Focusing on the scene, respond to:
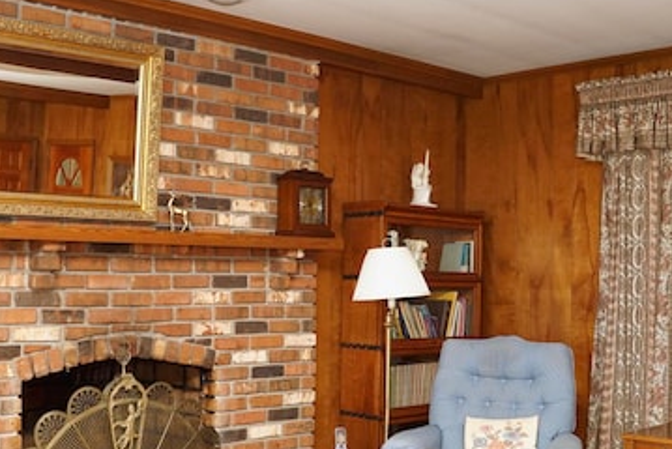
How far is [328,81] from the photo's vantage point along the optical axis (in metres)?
5.41

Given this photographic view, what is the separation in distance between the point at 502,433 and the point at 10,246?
7.19ft

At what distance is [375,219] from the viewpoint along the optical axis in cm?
521

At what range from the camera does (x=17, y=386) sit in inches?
163

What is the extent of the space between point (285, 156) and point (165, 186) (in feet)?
2.45

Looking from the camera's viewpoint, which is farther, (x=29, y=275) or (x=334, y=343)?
(x=334, y=343)

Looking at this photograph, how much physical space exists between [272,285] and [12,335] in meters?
1.36

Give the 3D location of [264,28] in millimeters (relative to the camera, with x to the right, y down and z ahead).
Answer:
(-325, -890, 4879)

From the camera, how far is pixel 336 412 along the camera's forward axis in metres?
5.32

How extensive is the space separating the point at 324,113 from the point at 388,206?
1.99ft

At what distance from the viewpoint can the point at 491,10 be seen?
4.63 m

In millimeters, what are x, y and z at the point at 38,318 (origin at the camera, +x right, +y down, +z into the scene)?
(-1194, 379, 4210)

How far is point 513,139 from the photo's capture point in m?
5.95

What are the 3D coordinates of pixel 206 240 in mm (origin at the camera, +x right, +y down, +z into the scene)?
(-559, 70, 4566)

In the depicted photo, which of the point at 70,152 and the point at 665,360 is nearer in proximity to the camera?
the point at 70,152

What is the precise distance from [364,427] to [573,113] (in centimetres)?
203

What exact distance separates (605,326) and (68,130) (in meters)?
2.82

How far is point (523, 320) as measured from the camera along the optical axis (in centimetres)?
581

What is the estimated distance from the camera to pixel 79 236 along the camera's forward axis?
4107 millimetres

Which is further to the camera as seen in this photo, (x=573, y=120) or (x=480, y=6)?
(x=573, y=120)

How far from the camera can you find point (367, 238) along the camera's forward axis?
206 inches
